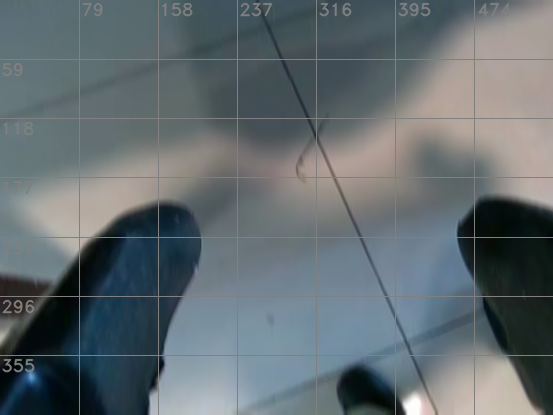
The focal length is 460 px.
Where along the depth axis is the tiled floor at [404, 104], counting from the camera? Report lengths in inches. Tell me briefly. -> About 30.6 inches.
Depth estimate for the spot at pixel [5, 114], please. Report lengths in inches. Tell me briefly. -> About 33.1 inches from the camera.
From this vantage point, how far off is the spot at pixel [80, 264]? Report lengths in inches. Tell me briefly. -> Around 2.8 inches.
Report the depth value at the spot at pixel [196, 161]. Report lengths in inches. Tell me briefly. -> Roughly 30.5 inches from the viewpoint.
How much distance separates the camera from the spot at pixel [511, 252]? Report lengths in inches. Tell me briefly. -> 3.3 inches or so.
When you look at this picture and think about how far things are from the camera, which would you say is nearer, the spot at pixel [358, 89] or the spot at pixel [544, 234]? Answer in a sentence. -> That's the spot at pixel [544, 234].
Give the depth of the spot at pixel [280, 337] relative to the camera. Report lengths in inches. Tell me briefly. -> Somewhere near 25.6 inches.
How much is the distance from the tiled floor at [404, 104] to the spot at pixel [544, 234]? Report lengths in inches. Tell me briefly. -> Around 29.5 inches.
